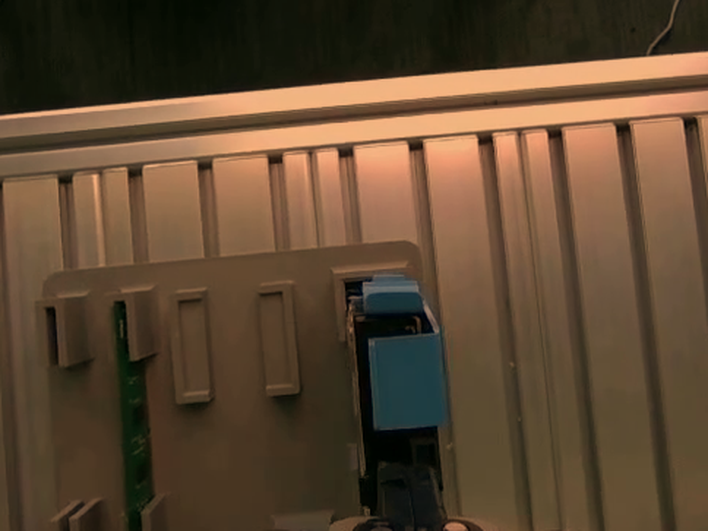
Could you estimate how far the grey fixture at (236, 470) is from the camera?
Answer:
31.4 cm
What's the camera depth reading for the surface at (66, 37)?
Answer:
114.3 cm
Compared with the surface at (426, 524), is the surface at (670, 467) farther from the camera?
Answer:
Yep
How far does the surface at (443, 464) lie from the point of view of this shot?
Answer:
31.3 cm
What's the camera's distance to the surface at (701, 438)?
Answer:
32.0 cm
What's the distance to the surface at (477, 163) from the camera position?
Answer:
32.2 cm
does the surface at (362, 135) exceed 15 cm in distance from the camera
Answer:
Yep
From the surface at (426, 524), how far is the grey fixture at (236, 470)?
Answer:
21.9 cm
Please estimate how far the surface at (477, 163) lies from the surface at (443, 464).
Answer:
16.6 cm
